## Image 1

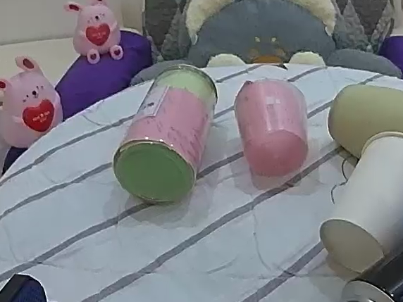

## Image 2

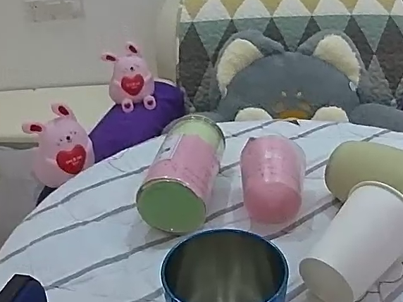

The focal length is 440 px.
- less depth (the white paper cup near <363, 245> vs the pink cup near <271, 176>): the white paper cup
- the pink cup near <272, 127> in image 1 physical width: 0.06 metres
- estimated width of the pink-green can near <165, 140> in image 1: 0.06 metres
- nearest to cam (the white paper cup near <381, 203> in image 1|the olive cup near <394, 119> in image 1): the white paper cup
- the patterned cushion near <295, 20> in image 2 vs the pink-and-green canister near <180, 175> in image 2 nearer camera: the pink-and-green canister
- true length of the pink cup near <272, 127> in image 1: 0.09 metres
